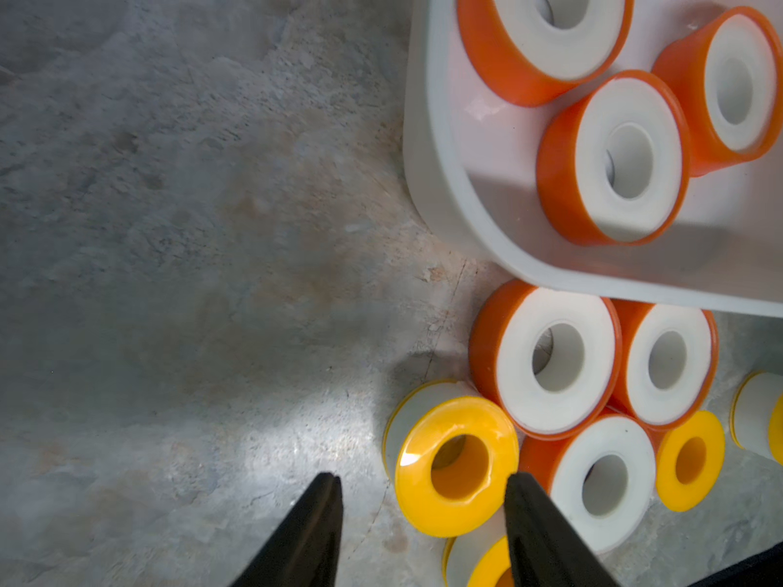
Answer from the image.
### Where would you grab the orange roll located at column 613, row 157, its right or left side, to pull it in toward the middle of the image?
left

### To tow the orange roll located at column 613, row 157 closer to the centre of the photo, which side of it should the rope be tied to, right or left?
left

